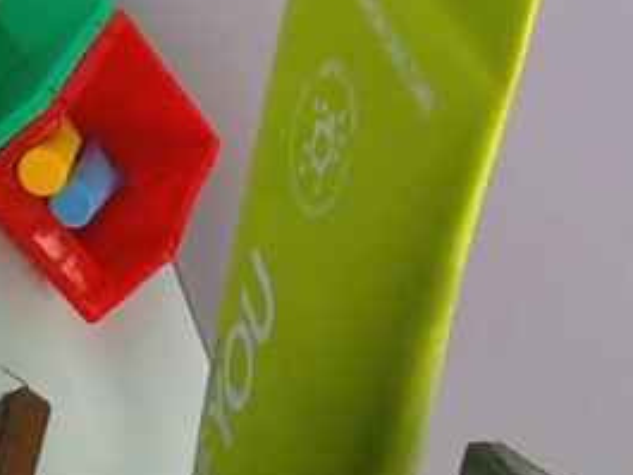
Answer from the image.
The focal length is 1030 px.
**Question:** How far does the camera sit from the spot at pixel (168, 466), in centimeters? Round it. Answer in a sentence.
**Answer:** The camera is separated from the spot at pixel (168, 466) by 70 cm.

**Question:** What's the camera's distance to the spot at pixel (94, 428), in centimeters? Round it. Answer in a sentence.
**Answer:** From the lens, the spot at pixel (94, 428) is about 65 cm away.

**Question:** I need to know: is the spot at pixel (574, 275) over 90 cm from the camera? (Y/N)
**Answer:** N

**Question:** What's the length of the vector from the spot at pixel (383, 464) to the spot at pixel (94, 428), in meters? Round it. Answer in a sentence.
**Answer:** Taking depth into account, the spot at pixel (383, 464) and the spot at pixel (94, 428) are 0.57 m apart.

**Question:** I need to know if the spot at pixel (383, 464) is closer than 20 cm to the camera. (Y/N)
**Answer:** Y

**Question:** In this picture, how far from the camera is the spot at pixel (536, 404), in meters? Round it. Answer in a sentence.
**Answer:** Seen from the camera, the spot at pixel (536, 404) lies at a depth of 0.73 m.

